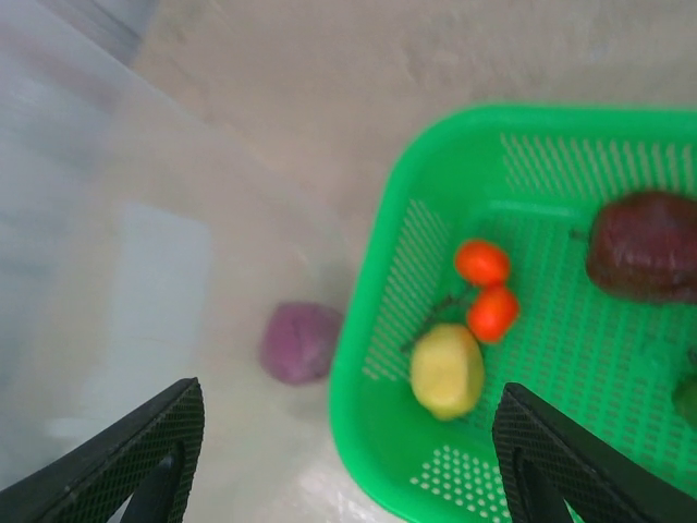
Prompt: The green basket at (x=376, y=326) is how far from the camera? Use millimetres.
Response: About 298 mm.

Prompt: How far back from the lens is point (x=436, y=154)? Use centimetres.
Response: About 30.4 cm.

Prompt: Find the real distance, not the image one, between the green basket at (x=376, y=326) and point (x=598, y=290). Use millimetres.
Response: About 167 mm.

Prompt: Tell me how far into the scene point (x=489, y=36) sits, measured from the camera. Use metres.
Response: About 0.402 m.

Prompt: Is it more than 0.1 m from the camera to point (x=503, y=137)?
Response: Yes.

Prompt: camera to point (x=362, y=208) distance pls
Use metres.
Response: About 0.420 m.

